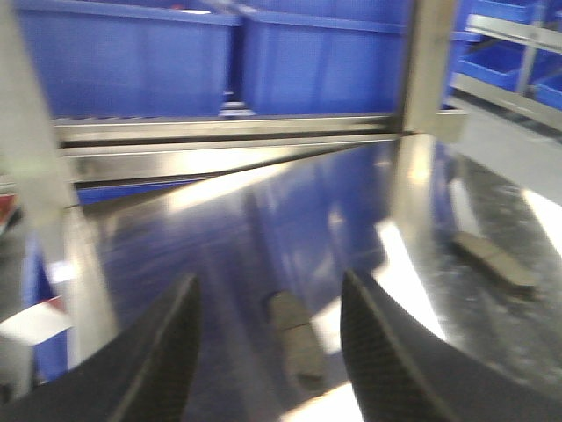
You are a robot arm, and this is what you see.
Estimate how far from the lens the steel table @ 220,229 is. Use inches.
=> About 21.7 in
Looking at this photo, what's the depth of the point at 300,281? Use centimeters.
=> About 46.1 cm
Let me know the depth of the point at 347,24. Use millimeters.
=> About 748 mm
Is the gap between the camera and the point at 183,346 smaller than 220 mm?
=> Yes
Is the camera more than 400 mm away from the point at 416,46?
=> Yes
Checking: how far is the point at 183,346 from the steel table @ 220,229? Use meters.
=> About 0.452 m
